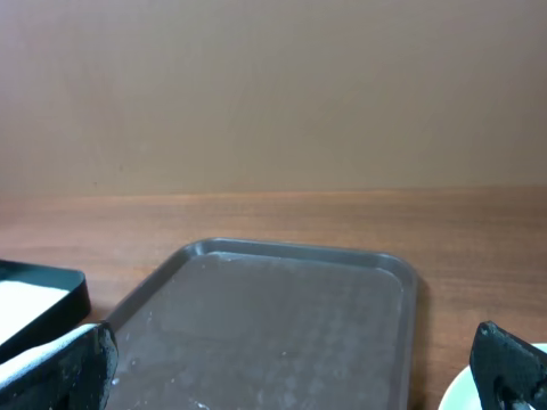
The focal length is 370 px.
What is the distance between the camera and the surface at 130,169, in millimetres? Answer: 720 mm
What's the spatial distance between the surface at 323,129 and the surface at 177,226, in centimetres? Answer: 27.6 cm
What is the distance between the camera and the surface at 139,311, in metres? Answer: 0.410 m
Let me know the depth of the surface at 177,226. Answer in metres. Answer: 0.589 m
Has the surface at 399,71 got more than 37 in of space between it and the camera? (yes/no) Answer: no
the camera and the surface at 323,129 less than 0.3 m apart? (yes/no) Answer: no
